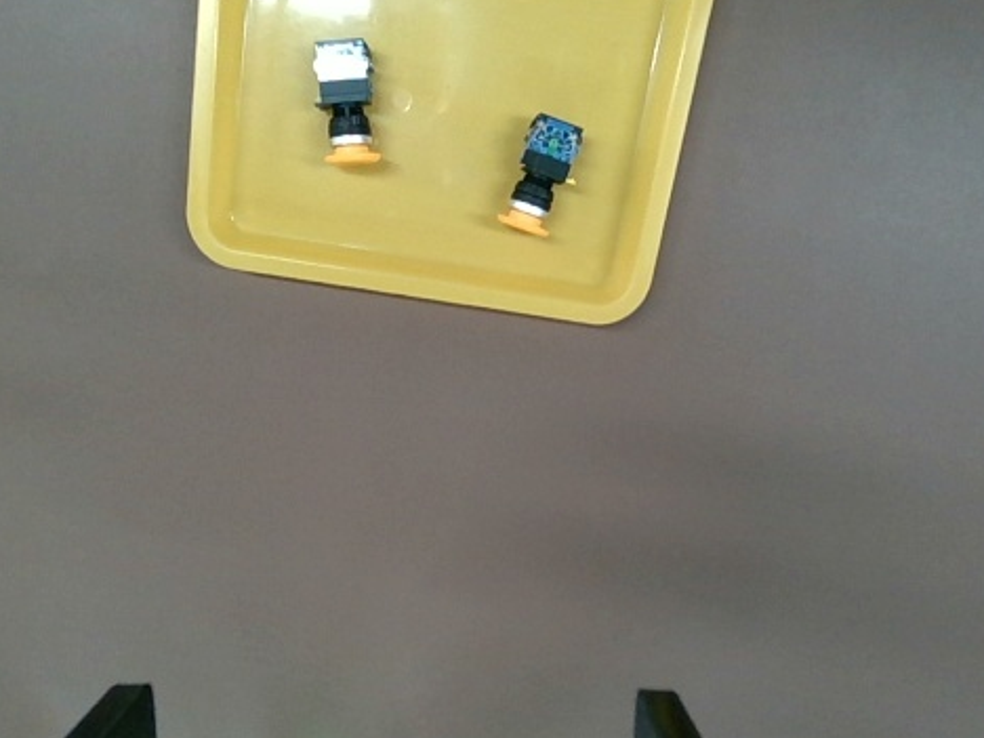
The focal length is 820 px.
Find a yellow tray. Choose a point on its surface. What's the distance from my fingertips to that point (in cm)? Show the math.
Where the fingertips would meet: at (403, 707), depth ≈ 16.4 cm
Yellow tray: at (623, 30), depth ≈ 55.9 cm
Forward = object depth - fingertip depth = 55.9 - 16.4 = 39.5 cm
Right of the fingertips ≈ 12.5 cm
Down from the fingertips ≈ -32.3 cm
Straight-line distance = √(forward² + right² + down²) = √(39.5² + 12.5² + (-32.3)²) = 52.5 cm
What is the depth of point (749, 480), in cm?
65.3
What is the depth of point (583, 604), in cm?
68.9
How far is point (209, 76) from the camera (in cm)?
54.5
